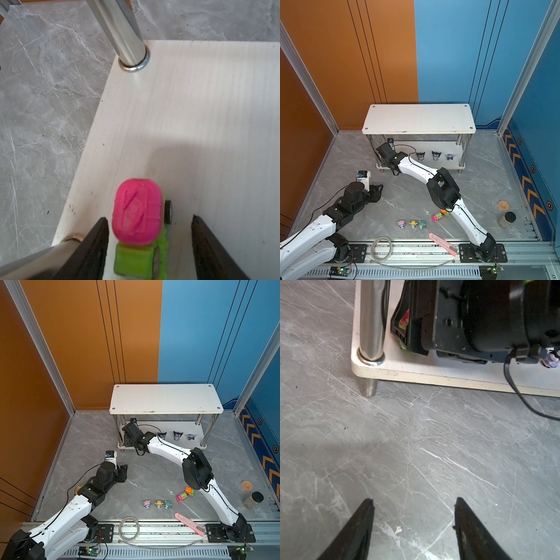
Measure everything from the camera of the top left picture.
**Question:** What vertical jog, in the gripper's frame, puts the fingertips in line with the pink-and-green truck at (136, 216)? A rough figure will do. Answer in a sentence.
**Answer:** Aligning the fingers with the pink-and-green truck at (136, 216), as seen in the wrist camera, takes a vertical move of 2 centimetres up.

**Question:** What three-part shift, in the hand's frame, reaches the chrome leg at (32, 259)? A rough figure will do. Answer in a sentence.
**Answer:** I can touch the chrome leg at (32, 259) with my fingertips by moving 6 centimetres to the left, 0 centimetres down and 2 centimetres back.

